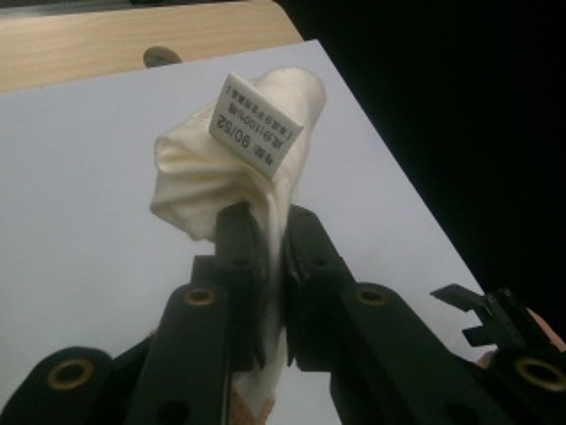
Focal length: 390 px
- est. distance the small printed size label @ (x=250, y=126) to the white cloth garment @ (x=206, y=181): 2 cm
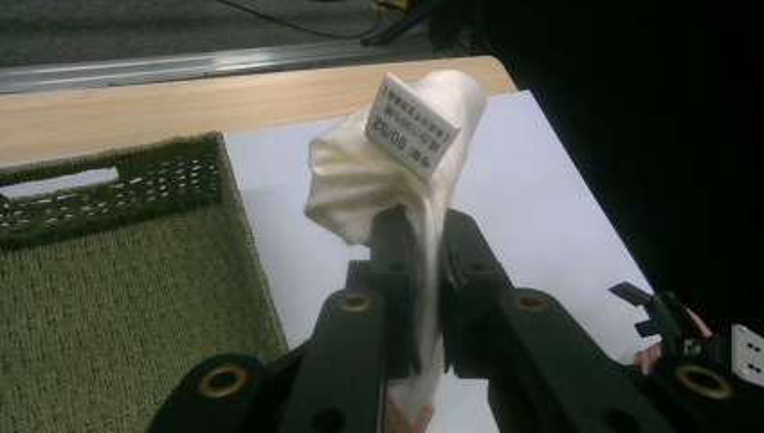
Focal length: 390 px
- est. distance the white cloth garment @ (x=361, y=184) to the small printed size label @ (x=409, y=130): 2 cm
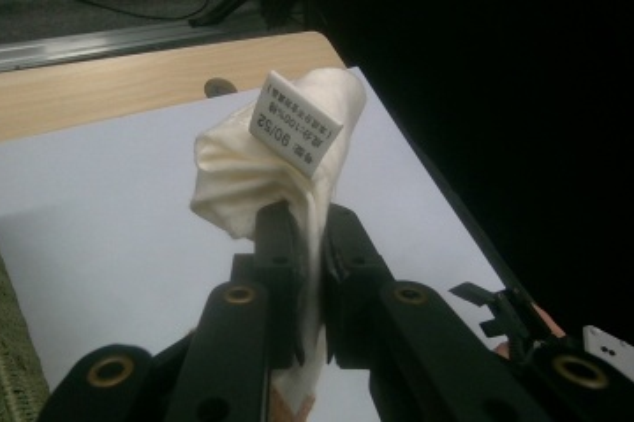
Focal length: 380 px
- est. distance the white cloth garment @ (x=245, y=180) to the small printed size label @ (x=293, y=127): 2 cm
